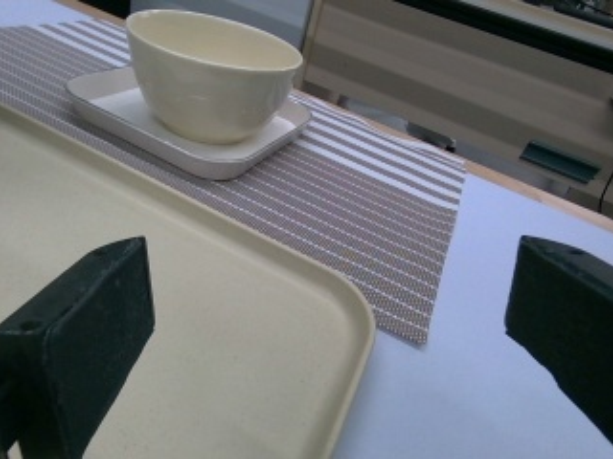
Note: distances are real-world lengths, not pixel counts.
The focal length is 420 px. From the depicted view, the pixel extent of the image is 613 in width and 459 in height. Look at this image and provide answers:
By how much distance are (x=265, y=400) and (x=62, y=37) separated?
0.421 metres

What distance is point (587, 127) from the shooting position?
120.8 centimetres

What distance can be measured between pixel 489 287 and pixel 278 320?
0.140 m

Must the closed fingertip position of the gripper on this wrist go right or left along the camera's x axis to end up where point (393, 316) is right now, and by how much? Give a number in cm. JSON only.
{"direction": "right", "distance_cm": 3.8}

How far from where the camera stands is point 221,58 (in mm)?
339

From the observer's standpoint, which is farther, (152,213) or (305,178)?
(305,178)

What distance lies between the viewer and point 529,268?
3.71 inches

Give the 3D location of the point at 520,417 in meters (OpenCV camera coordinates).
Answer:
(0.093, 0.082, 0.183)

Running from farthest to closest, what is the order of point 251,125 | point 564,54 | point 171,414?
point 564,54, point 251,125, point 171,414

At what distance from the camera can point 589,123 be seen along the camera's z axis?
120.1 cm

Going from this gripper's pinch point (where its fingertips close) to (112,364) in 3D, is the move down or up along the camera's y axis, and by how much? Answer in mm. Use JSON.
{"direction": "down", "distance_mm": 18}

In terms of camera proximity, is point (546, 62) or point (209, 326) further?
point (546, 62)

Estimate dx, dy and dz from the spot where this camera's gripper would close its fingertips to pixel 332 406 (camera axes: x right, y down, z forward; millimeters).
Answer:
(4, 60, 43)

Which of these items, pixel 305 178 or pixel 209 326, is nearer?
pixel 209 326

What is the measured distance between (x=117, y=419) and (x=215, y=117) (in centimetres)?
19.1

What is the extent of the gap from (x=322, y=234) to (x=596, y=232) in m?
0.257

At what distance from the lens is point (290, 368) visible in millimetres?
169

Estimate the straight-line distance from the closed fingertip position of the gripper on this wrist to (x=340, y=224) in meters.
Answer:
0.153

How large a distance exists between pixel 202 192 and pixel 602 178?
1.386 m

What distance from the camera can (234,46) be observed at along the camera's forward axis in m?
0.336

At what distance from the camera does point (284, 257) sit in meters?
0.210

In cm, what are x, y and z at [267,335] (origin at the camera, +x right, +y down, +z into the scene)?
(-1.7, 4.6, 17.8)

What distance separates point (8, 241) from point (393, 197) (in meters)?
0.240

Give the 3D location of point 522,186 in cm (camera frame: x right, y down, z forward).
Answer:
(23.3, -4.7, 45.6)

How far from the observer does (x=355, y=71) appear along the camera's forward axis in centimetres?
139.8

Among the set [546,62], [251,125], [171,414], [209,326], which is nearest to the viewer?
[171,414]

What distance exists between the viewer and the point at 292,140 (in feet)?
1.107
